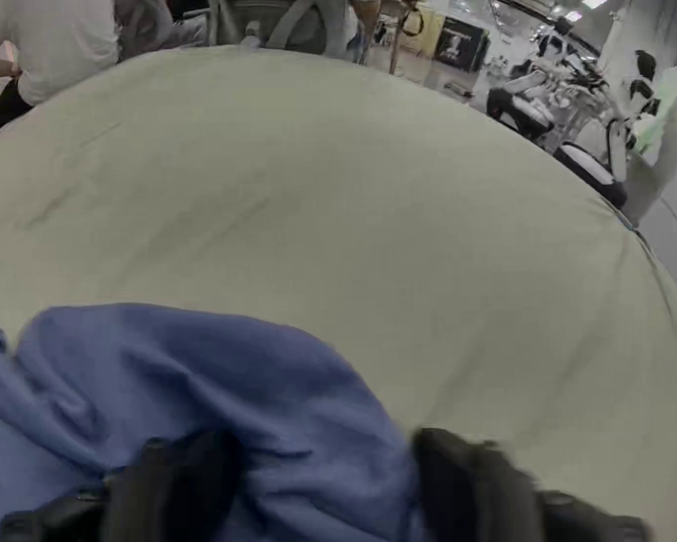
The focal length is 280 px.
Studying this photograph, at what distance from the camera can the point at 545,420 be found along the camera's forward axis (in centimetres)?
9.9

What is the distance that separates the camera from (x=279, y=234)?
0.14 metres

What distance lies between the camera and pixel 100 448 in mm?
63

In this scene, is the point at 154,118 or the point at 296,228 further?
the point at 154,118

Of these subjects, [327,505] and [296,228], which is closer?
[327,505]

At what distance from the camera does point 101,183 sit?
15.4 centimetres

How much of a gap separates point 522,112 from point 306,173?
316.0 centimetres

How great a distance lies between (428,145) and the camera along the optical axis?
25.4 cm

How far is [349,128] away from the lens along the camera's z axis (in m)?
0.24

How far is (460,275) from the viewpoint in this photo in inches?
5.72

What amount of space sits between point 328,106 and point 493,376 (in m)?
0.30

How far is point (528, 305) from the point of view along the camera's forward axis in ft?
0.47

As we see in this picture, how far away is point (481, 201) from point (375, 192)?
0.10 meters

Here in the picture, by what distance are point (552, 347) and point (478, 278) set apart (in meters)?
0.06

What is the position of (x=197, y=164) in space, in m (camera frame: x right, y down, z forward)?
(-0.098, -0.078, 0.174)

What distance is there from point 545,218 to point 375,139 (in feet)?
0.58

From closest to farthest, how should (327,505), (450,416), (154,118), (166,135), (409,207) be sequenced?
(327,505) < (450,416) < (409,207) < (166,135) < (154,118)

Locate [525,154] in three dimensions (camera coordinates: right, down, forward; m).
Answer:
(0.286, -0.190, 0.347)

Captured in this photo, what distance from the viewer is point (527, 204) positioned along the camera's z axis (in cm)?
22.6

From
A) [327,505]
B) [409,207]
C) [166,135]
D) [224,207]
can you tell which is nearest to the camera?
[327,505]

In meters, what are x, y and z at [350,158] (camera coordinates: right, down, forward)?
(0.010, -0.087, 0.204)

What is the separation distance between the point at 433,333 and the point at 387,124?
23.9cm

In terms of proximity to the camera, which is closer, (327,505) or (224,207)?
(327,505)
